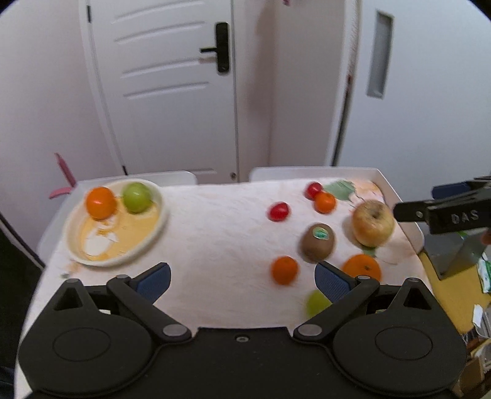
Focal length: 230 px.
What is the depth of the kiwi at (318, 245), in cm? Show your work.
True size: about 4.8 cm
Edges: (305, 231), (329, 256)
Apparent size = sqrt((329 - 305)^2 + (256 - 231)^2) = 35 px
Depth = focal length * true size / apparent size = 230 * 4.8 / 35 = 31.5 cm
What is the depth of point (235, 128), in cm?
125.0
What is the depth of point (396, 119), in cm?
41.9
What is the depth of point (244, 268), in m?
0.309
